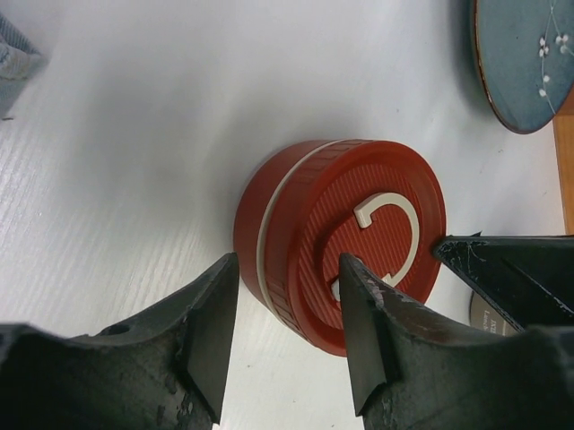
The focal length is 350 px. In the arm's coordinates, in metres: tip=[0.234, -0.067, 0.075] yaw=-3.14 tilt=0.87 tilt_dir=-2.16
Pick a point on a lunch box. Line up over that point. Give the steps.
Lunch box: at (359, 224)
Where the gripper would land: (270, 251)
Offset right in the image ~ 0.043 m
Offset up in the image ~ 0.009 m
Image right, in the arm's axes = (cos(yaw), sin(yaw)) = (cos(-3.14), sin(-3.14)) = (-1.000, -0.002)
Image up, in the arm's axes = (-sin(yaw), cos(yaw)) = (0.002, -1.000)
Move = offset right * image right + offset up * image up = 0.043 * (-1.000, -0.002) + 0.009 * (0.002, -1.000) = (-0.043, -0.009) m
Target = tip + move = (0.234, -0.067) + (-0.043, -0.009) = (0.191, -0.076) m
Distance to move = sqrt((-0.043)**2 + (-0.009)**2) = 0.044 m
Lined up before moving (within 0.02 m)? 0.044 >= 0.02, so no
